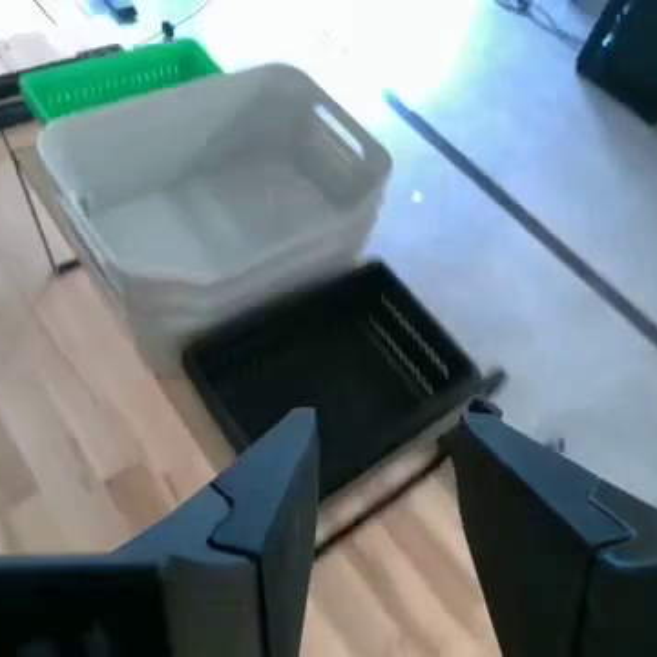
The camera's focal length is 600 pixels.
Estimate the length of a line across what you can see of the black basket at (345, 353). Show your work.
Physical span ≈ 12.0 cm
Opposite edges: (282, 299), (387, 455)
Span in pixels = sqrt((387 - 282)^2 + (455 - 299)^2) = 188 px
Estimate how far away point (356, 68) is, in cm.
237.4
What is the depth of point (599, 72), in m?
2.560
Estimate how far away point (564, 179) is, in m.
2.180
